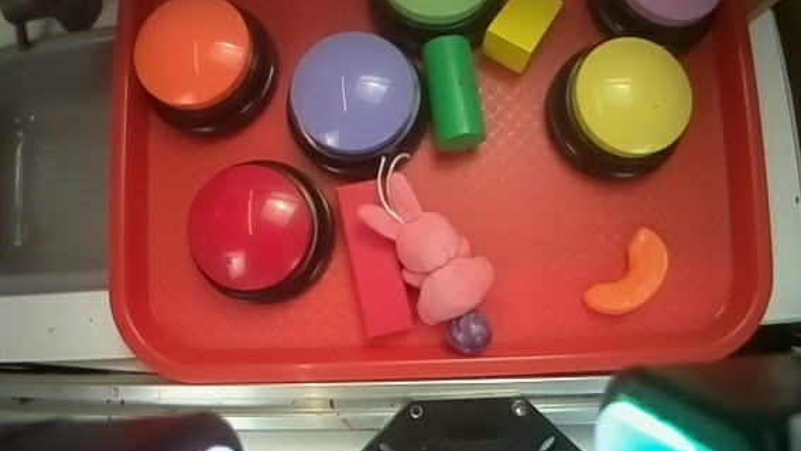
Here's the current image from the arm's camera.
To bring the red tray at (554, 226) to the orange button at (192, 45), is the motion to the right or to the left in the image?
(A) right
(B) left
B
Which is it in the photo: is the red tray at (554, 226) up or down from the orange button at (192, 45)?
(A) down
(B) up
A
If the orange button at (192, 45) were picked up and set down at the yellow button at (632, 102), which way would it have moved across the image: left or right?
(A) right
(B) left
A
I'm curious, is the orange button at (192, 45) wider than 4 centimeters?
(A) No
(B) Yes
B
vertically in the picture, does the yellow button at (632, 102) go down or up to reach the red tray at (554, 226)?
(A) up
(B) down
B
